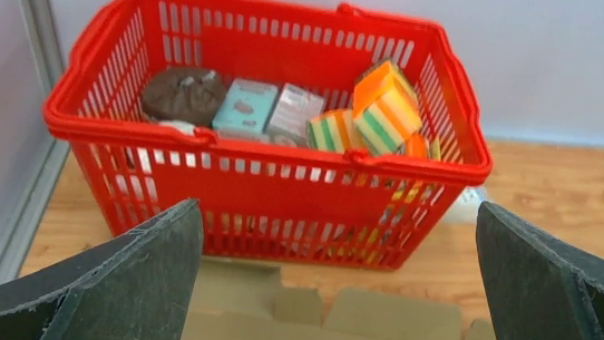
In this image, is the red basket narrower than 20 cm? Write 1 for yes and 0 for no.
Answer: 0
